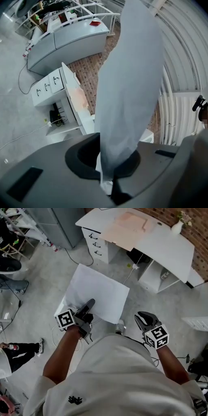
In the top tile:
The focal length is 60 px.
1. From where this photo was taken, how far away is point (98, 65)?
132.9 cm.
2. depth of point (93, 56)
129.2 cm.
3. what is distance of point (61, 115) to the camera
110.8 cm.
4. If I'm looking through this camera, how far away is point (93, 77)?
133.4 cm.
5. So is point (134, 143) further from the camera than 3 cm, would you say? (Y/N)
Y.
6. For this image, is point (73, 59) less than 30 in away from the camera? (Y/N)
N.
